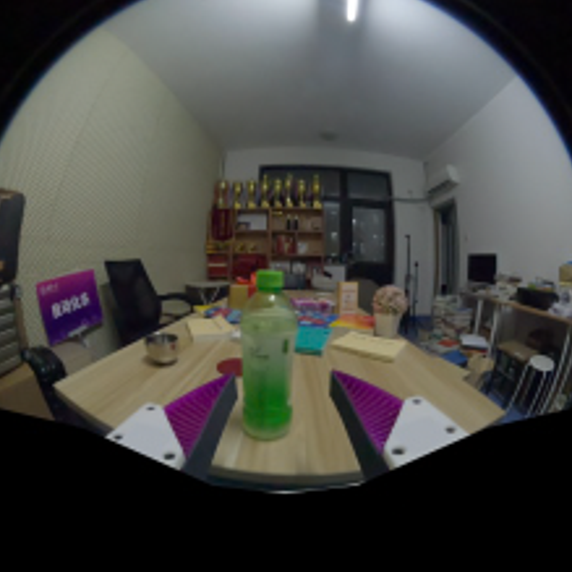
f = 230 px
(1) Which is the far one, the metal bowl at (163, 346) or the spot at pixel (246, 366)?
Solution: metal bowl at (163, 346)
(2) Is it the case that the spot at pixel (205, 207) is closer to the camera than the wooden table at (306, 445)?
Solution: no
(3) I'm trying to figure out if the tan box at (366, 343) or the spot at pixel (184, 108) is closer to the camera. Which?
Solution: tan box at (366, 343)
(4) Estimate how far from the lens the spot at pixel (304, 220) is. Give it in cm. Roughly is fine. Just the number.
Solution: 330
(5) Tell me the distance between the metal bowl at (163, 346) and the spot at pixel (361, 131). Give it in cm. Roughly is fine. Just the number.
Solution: 356
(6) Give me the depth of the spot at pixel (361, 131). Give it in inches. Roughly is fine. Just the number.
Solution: 105
